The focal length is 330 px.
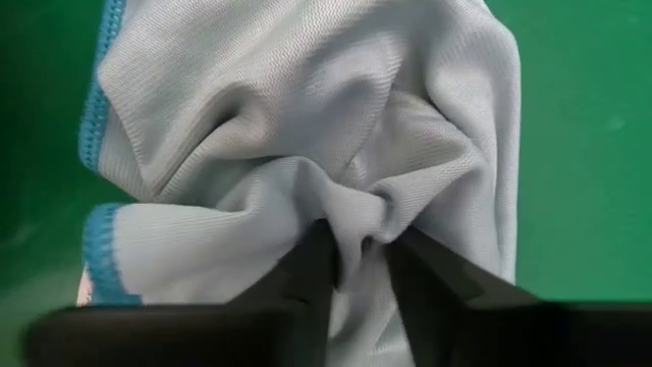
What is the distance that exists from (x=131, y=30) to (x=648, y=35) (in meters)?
0.165

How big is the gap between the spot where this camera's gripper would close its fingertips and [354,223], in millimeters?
24

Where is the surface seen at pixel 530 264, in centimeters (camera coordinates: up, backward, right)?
(-3.2, -12.8, 8.0)

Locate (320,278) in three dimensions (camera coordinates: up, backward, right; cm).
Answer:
(-2.1, -7.2, -0.1)

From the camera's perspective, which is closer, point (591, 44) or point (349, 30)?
point (349, 30)

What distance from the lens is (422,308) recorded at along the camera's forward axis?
0.243 ft

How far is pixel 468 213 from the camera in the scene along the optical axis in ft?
0.317

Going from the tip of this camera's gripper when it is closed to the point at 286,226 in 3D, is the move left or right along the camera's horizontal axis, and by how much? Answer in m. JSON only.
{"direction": "left", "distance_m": 0.022}

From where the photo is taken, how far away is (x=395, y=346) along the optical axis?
0.110 metres

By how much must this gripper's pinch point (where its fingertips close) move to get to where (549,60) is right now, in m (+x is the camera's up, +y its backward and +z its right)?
(0.061, -0.004, 0.067)

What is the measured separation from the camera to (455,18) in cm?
9.0

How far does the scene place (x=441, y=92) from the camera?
3.77 inches

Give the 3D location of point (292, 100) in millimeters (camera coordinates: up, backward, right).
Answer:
(22, -90, -9)

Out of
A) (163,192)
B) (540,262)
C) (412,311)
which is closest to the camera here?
(412,311)

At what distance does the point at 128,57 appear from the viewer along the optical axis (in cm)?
9.1

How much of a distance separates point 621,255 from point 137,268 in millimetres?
174

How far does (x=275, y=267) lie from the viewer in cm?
7.2

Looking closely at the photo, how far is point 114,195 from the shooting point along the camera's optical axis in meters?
0.122

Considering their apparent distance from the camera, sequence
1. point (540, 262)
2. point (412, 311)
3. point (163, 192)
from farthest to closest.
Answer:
point (540, 262)
point (163, 192)
point (412, 311)

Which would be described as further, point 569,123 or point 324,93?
point 569,123

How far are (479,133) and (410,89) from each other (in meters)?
0.024

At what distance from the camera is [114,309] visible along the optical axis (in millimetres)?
36

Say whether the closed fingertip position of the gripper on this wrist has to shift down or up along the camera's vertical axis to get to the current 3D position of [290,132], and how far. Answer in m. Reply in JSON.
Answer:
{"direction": "up", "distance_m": 0.033}

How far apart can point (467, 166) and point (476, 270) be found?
0.111 feet

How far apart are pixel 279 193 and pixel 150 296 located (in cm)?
5.2

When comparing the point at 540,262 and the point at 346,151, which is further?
the point at 540,262
